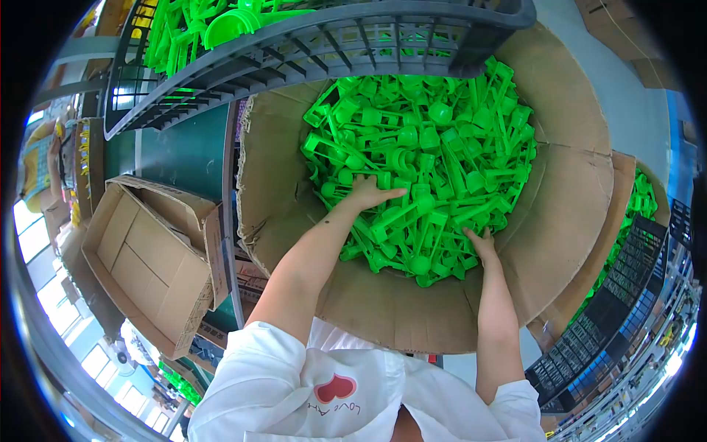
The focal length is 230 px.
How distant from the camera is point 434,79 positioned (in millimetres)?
373

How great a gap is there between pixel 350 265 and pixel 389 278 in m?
0.11

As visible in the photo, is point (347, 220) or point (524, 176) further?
point (524, 176)

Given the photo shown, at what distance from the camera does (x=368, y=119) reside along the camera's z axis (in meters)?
0.50

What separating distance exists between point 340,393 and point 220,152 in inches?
15.64

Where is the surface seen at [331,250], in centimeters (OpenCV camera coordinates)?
(-4.3, 3.2, 36.8)

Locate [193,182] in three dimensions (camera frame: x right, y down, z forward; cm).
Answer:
(-32.2, -9.4, 35.4)

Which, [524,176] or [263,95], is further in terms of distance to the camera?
[524,176]

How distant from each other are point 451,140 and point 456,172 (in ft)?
0.28

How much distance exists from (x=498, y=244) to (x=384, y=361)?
20.01 inches

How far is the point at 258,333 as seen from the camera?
7.83 inches

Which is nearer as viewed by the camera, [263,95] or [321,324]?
[263,95]

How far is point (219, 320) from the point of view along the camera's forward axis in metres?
0.48

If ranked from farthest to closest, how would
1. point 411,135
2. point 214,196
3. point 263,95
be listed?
point 411,135 > point 214,196 > point 263,95

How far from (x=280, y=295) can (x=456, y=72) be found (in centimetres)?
33.7

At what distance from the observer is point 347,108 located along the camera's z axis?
0.47m

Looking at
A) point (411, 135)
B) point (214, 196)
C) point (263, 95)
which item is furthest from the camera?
point (411, 135)

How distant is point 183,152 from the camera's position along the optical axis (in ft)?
1.10

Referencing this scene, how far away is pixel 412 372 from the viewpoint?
0.795 ft

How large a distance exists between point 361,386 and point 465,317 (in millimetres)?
392

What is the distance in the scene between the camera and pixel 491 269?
1.407 ft

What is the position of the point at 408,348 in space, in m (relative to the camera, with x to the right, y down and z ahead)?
(0.102, 0.237, 0.407)

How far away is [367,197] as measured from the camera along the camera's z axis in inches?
17.55
